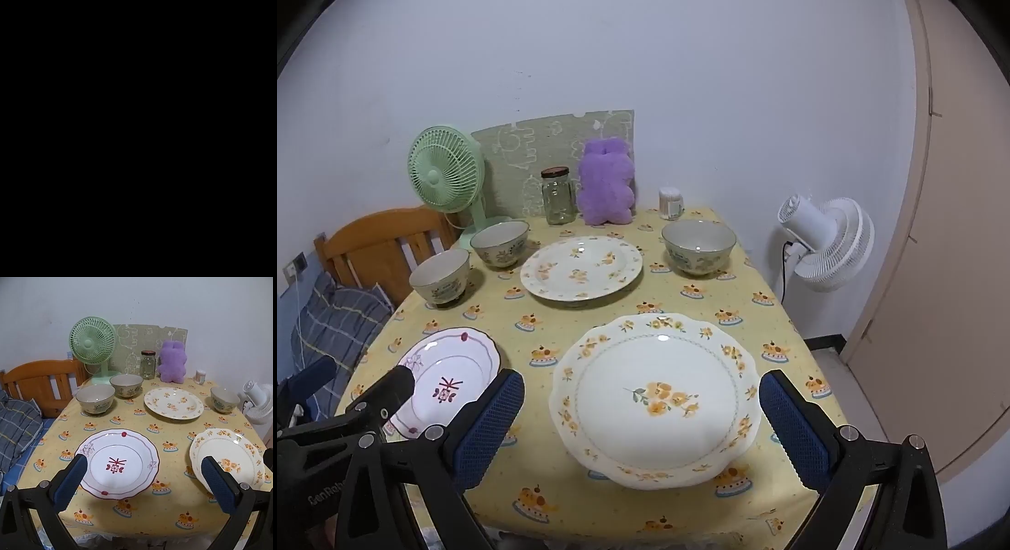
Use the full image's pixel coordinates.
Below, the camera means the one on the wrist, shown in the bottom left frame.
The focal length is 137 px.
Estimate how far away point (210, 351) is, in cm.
65.7
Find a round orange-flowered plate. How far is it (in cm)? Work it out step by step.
Location: (173, 403)
Endpoints: (144, 398), (203, 408)
Size in the image = √((203 − 144)² + (408 − 398)²) = 60 px
True size ≈ 20.5 cm
Depth = focal length × true size / size in the image = 137 × 20.5 / 60 = 46.8 cm
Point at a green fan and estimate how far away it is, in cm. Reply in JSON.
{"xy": [93, 347], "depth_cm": 46.2}
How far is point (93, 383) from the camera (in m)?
0.622
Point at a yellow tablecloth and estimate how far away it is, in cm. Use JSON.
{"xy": [133, 512], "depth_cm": 20.0}
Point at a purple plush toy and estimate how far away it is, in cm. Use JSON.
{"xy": [172, 361], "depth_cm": 61.4}
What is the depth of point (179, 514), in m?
0.197
